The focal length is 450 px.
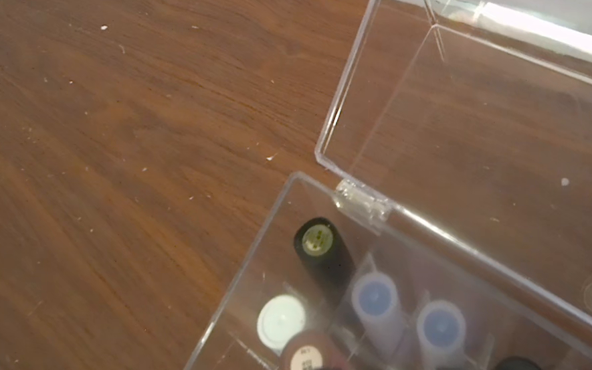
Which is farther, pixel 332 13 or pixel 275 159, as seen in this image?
pixel 332 13

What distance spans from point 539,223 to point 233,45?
0.939 ft

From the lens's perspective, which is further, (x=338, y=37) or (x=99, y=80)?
(x=99, y=80)

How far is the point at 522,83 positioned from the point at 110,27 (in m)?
0.388

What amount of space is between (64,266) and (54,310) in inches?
1.07

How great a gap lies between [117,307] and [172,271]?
0.036 m

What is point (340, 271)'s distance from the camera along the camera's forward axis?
197mm

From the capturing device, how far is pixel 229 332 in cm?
27.4

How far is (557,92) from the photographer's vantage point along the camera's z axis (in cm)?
29.2

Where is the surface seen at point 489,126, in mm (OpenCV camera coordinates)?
(136, -38, 293)

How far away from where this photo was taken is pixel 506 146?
11.08 inches

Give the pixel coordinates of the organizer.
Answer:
(223, 338)

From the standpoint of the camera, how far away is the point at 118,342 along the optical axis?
0.949 feet

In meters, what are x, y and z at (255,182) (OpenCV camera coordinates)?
(-0.025, -0.002, 0.322)

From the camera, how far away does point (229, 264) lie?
0.295 meters

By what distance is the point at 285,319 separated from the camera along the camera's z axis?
19.4 centimetres

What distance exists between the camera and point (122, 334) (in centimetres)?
29.1
